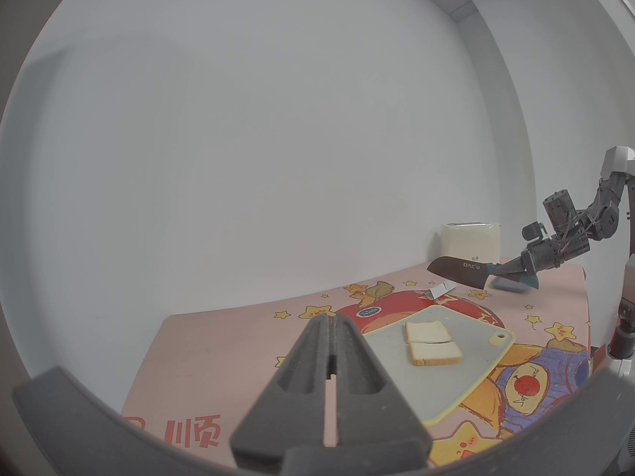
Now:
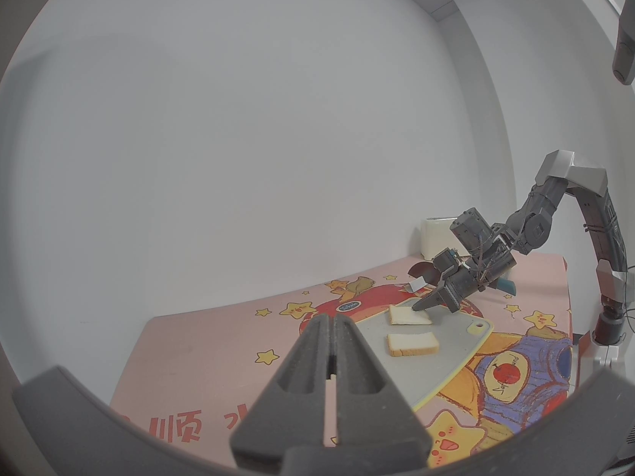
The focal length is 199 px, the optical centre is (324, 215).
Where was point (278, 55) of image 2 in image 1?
[300, 56]
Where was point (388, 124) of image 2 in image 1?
[410, 127]
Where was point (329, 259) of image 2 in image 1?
[349, 263]
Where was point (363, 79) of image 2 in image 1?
[385, 80]
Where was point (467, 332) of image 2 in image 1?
[489, 343]
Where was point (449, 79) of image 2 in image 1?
[469, 81]
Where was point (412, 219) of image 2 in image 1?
[432, 224]
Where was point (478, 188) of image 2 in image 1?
[498, 193]
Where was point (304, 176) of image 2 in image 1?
[326, 179]
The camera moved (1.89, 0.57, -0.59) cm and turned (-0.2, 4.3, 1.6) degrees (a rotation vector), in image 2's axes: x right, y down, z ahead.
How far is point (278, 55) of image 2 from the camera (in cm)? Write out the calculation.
In image 1: (300, 56)
Lens distortion: too large to triangulate
Depth by eye ≈ 52.2 cm
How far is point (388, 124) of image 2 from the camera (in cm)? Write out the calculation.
In image 1: (410, 127)
Lens distortion: too large to triangulate
Depth by eye ≈ 76.7 cm
